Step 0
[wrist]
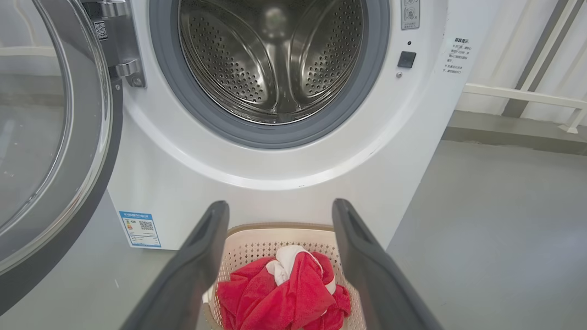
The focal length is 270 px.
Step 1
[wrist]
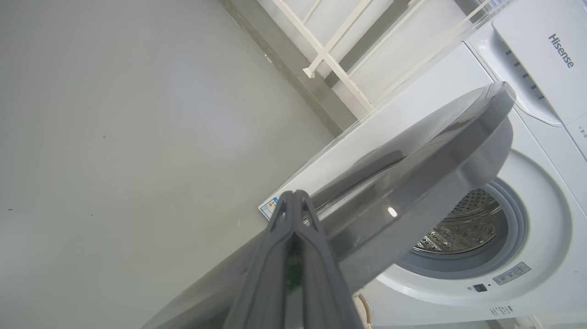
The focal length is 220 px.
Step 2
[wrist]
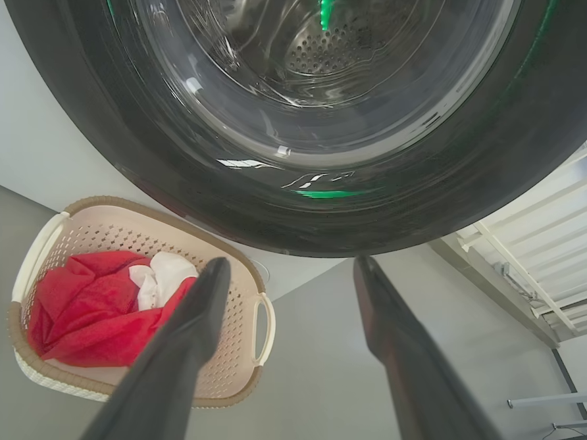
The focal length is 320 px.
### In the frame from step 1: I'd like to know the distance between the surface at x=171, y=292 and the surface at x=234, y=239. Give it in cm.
about 23.6 cm

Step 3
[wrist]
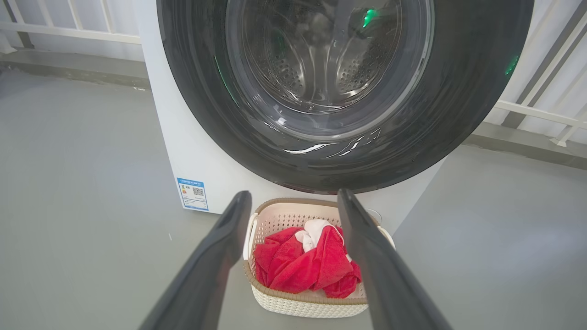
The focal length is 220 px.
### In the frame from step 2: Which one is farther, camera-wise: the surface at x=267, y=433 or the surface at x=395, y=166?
the surface at x=267, y=433

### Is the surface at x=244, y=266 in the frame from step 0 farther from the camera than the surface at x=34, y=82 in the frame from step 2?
yes

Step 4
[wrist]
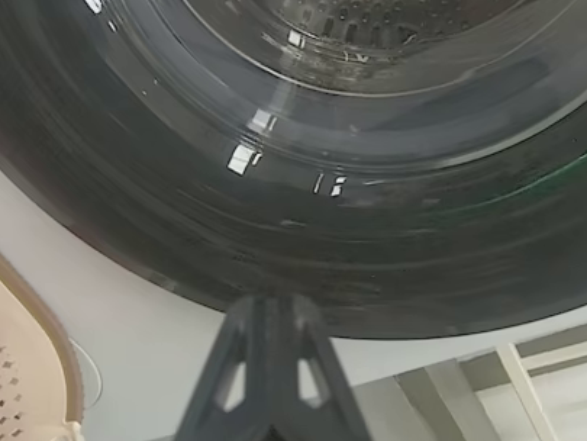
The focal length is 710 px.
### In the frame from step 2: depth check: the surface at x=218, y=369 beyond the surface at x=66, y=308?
yes

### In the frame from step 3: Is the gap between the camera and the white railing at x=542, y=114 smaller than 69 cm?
no

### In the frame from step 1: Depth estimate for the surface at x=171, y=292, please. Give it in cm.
about 57.9 cm

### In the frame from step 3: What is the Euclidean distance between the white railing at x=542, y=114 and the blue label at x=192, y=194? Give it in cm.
about 180.0 cm

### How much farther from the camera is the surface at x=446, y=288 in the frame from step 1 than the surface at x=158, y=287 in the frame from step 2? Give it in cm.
12.5 cm

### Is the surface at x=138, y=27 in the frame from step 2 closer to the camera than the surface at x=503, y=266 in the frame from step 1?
yes

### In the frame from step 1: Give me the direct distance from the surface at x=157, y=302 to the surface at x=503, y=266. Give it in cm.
about 81.5 cm

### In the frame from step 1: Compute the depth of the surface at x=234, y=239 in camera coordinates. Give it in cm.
about 76.0 cm

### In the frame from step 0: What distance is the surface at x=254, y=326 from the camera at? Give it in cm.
about 45.0 cm

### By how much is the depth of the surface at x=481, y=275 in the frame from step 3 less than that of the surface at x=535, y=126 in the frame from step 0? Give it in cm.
75.7 cm

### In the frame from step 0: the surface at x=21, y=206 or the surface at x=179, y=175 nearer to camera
the surface at x=21, y=206

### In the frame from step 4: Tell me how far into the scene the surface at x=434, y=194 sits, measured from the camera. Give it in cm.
about 41.9 cm

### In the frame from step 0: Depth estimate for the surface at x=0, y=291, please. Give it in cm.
about 24.2 cm

